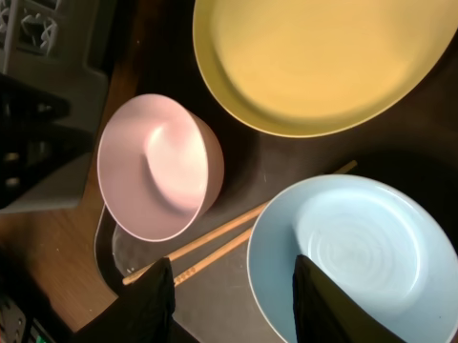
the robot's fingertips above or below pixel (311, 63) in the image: below
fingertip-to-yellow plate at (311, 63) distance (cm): 18.7
